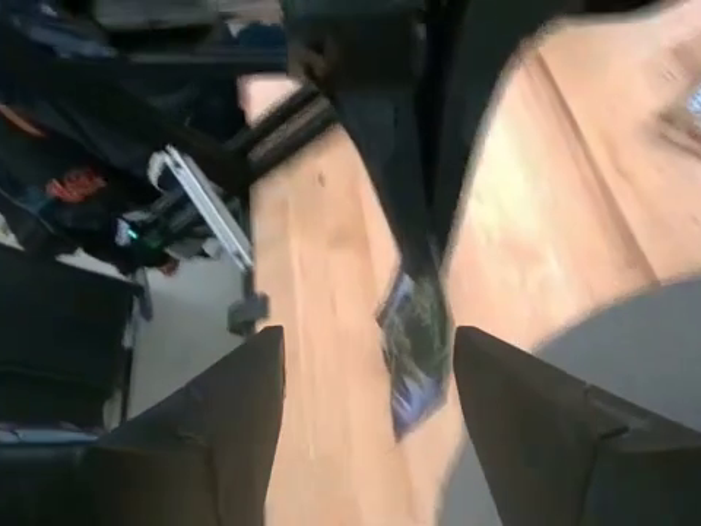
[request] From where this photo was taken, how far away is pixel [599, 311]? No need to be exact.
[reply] Approximately 286 millimeters
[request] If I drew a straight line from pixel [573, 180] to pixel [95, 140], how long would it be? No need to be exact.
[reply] Approximately 505 millimeters
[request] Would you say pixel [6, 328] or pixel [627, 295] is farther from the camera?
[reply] Pixel [6, 328]
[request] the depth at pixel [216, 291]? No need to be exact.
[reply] Approximately 1937 millimeters
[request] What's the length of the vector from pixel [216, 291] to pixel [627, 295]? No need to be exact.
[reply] Approximately 1807 millimeters
